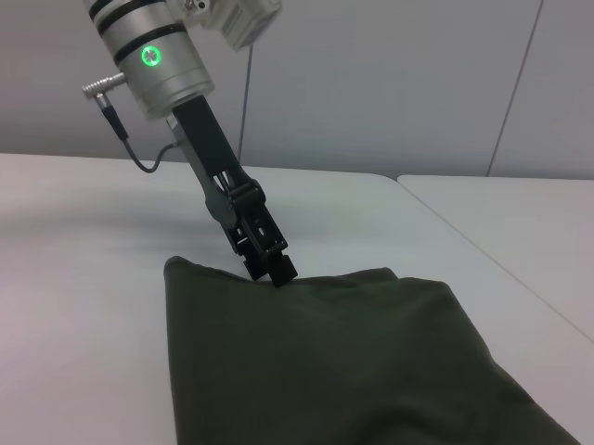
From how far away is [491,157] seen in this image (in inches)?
35.42

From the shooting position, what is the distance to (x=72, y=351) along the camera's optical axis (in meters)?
0.37

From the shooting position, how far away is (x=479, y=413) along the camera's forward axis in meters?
0.36

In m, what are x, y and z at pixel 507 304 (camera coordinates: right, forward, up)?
(0.188, 0.520, -0.074)

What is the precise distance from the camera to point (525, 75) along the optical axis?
2.786 feet

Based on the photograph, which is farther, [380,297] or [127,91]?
[127,91]

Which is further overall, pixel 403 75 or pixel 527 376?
pixel 403 75

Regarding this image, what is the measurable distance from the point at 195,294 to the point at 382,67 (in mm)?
488

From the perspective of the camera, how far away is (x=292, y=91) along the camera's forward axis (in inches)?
30.54

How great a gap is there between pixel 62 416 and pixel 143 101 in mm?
225

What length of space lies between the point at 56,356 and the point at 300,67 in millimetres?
523

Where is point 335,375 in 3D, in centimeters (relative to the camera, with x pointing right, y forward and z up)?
(2.2, 37.1, -10.0)

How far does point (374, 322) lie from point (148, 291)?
0.586 feet

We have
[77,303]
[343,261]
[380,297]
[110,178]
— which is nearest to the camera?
[77,303]

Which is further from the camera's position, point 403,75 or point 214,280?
point 403,75

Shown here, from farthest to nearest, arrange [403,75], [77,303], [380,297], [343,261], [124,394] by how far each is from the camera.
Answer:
[403,75] → [343,261] → [380,297] → [77,303] → [124,394]

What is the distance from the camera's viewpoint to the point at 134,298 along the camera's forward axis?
0.43 metres

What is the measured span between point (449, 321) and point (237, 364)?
0.19m

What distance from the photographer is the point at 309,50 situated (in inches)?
29.78

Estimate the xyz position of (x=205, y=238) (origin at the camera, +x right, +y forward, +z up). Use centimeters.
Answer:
(-9.4, 54.4, -1.4)

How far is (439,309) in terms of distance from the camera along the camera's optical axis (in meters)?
0.47

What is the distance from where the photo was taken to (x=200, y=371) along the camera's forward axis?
14.06 inches

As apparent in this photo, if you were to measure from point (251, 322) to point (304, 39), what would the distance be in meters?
0.46
